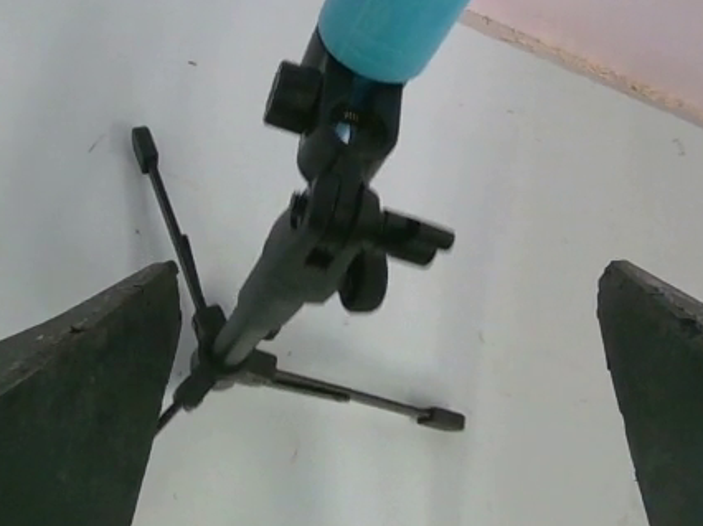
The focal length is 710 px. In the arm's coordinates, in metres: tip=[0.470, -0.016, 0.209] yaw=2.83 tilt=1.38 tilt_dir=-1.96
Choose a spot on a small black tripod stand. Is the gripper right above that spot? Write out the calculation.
Small black tripod stand: at (335, 239)
Where the gripper would land: (227, 437)
Offset right in the image: about -0.008 m (as if seen from straight overhead; perspective puts the point's pixel right of the landing spot)
Offset up in the image: about 0.013 m
Image right, in the arm's axes = (cos(yaw), sin(yaw)) = (cos(2.83), sin(2.83)) = (-0.952, 0.307)
Image up, in the arm's axes = (-sin(yaw), cos(yaw)) = (-0.307, -0.952)
Move = offset right * image right + offset up * image up = -0.008 * (-0.952, 0.307) + 0.013 * (-0.307, -0.952) = (0.004, -0.015) m
Goal = tip + move = (0.470, -0.016) + (0.004, -0.015) = (0.474, -0.031) m
Length of the move = sqrt(0.004^2 + (-0.015)^2) = 0.016 m
Lined up (within 0.02 m)? 0.016 < 0.02, so yes
